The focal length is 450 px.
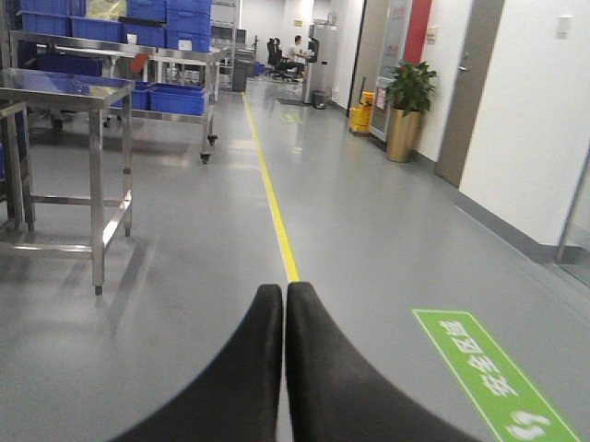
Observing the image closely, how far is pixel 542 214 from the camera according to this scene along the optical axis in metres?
2.641

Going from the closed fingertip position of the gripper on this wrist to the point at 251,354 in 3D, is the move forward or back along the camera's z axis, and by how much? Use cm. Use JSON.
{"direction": "back", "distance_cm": 3.9}

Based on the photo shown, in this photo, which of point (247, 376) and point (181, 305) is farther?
point (181, 305)

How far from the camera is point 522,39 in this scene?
9.502 feet

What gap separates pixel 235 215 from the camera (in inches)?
107.68

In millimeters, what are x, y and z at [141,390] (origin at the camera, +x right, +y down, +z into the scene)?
(-425, 552, 1333)

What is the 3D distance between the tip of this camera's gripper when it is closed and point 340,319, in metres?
1.759

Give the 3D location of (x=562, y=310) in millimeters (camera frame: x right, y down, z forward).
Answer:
(1276, 506, 2131)

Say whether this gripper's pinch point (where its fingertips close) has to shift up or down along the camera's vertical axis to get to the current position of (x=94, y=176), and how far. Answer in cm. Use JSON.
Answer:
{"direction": "up", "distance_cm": 12.0}

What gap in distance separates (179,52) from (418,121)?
7.885ft

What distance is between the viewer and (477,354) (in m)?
1.713

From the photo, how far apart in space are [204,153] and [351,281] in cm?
201.1

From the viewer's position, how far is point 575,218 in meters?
2.521

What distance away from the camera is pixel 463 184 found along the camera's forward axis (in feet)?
11.211

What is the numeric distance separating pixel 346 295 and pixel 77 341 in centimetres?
107.0

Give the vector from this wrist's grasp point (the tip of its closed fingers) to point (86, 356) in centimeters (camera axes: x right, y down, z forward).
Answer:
(-63.5, 46.0, 132.3)

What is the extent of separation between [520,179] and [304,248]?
1.456 metres

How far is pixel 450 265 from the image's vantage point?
2.442 meters

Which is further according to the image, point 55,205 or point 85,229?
point 55,205

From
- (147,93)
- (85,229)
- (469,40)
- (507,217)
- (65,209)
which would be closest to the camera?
(85,229)

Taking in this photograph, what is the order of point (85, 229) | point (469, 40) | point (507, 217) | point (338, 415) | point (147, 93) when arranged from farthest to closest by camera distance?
point (469, 40) > point (147, 93) > point (507, 217) > point (85, 229) > point (338, 415)

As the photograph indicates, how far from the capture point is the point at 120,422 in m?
1.220

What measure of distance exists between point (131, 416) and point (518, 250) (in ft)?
7.822

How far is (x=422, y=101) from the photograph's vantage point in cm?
439.4

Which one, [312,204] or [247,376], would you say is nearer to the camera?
[247,376]

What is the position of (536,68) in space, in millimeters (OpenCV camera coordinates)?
(1492, -799, 2747)
